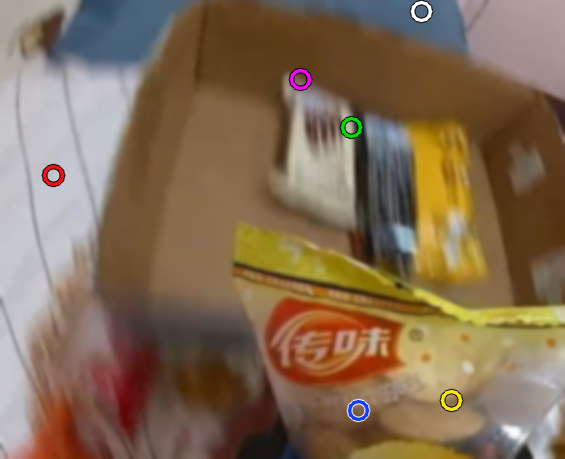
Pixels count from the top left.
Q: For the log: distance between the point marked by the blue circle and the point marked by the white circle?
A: 132.3 centimeters
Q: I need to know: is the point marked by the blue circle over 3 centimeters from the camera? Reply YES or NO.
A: YES
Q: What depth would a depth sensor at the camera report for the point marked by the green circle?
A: 34.2 centimeters
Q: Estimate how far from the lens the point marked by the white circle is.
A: 110.3 centimeters
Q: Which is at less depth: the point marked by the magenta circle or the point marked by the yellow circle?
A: The point marked by the yellow circle
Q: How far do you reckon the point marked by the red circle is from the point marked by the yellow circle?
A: 34.7 centimeters
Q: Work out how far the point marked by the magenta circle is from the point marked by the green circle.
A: 6.2 centimeters
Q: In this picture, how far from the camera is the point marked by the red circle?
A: 31.1 centimeters
